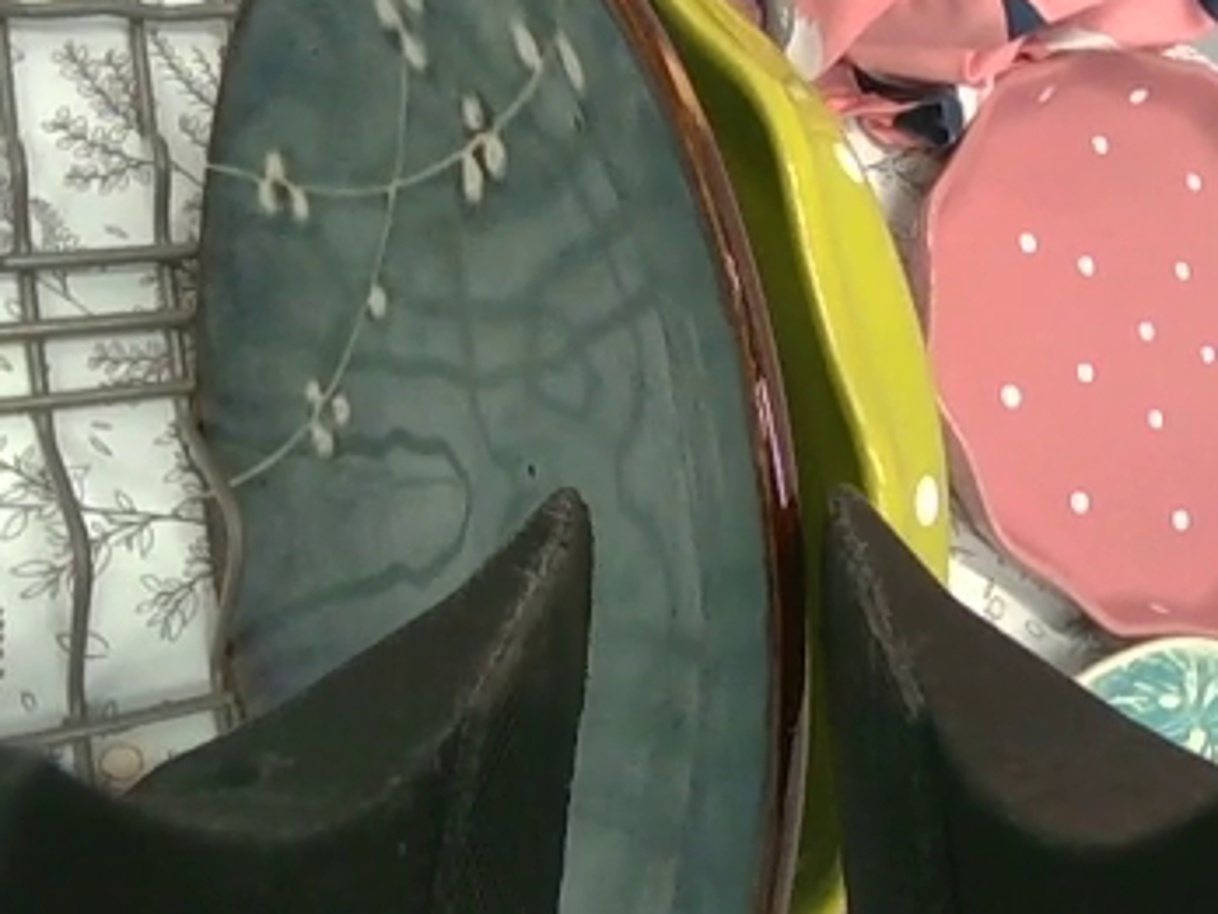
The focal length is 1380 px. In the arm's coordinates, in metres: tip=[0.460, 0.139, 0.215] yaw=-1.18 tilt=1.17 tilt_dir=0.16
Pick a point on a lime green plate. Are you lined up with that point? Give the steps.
Lime green plate: at (848, 341)
Going straight down, the gripper lands at: (385, 580)
Offset right in the picture ~ 0.021 m
Offset up in the picture ~ 0.023 m
Picture right, in the arm's axes = (cos(yaw), sin(yaw)) = (cos(-1.18), sin(-1.18)) = (0.381, -0.925)
Picture up, in the arm's axes = (-sin(yaw), cos(yaw)) = (0.925, 0.381)
Move = offset right * picture right + offset up * picture up = 0.021 * (0.381, -0.925) + 0.023 * (0.925, 0.381) = (0.029, -0.011) m
Goal = tip + move = (0.460, 0.139) + (0.029, -0.011) = (0.489, 0.128) m
Distance to move = sqrt(0.029**2 + (-0.011)**2) = 0.031 m
Lined up (within 0.02 m)? 0.031 >= 0.02, so no
